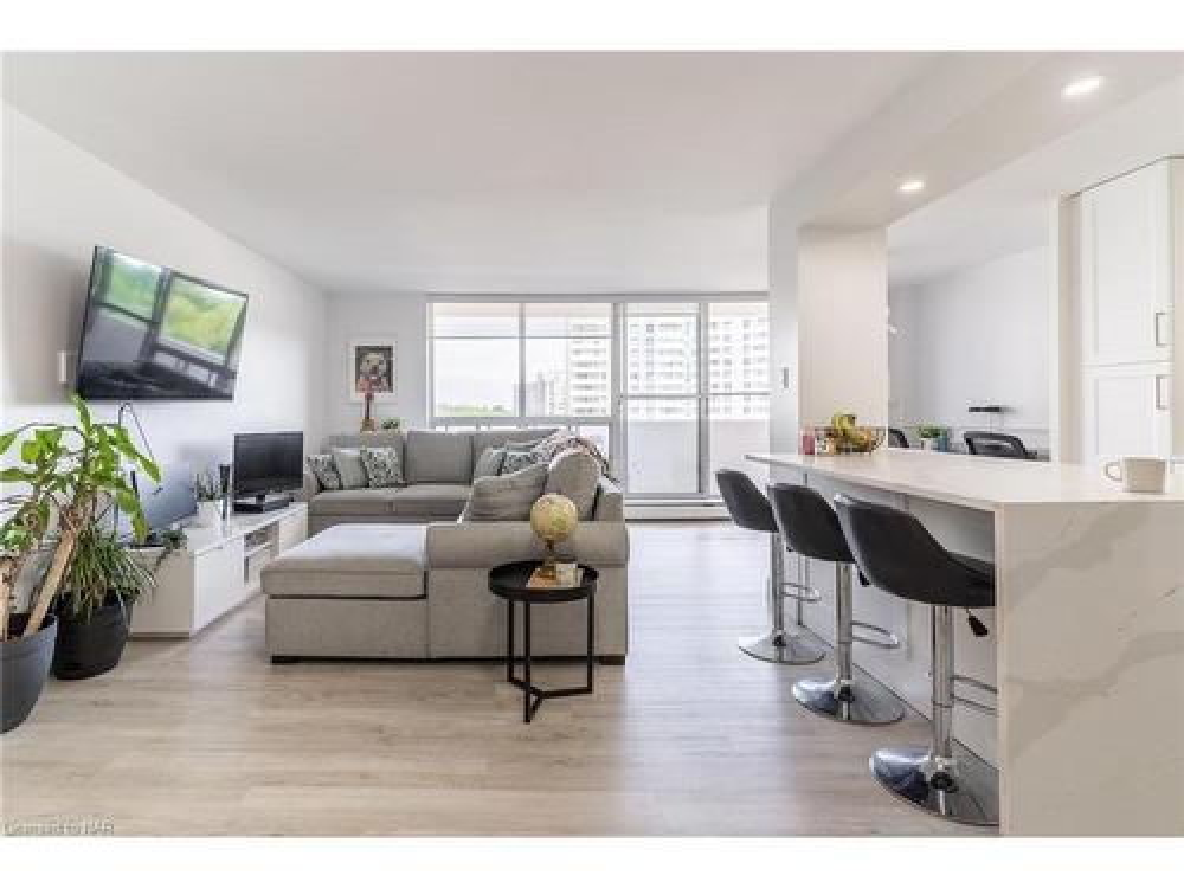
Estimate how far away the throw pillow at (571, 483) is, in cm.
277.0
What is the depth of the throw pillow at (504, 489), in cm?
278.1
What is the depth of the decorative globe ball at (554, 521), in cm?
240.4
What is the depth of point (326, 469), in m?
5.191
